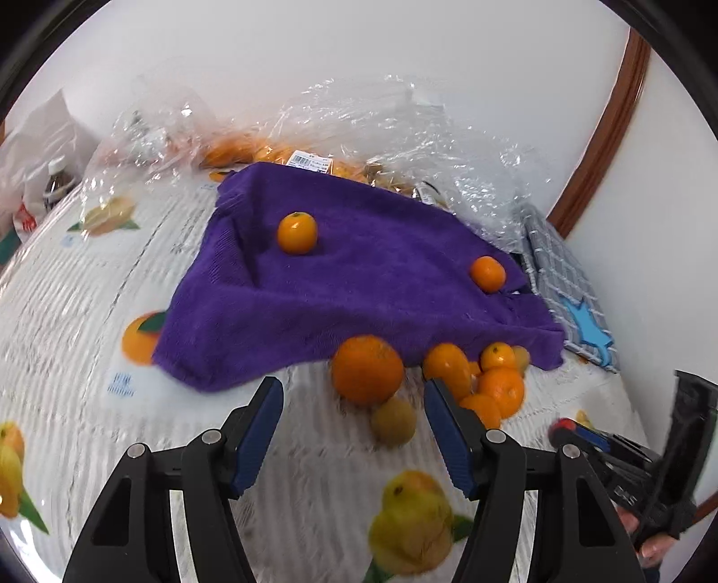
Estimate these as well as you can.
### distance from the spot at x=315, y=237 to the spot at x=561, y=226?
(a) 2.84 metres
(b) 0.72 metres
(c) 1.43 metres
b

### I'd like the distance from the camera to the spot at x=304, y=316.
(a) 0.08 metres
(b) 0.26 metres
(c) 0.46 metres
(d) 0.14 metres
d

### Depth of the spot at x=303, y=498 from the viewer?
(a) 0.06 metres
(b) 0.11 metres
b

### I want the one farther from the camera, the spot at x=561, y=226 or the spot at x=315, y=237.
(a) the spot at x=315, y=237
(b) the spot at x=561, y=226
b

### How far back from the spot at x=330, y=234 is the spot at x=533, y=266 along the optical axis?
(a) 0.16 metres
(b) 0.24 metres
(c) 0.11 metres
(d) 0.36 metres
c

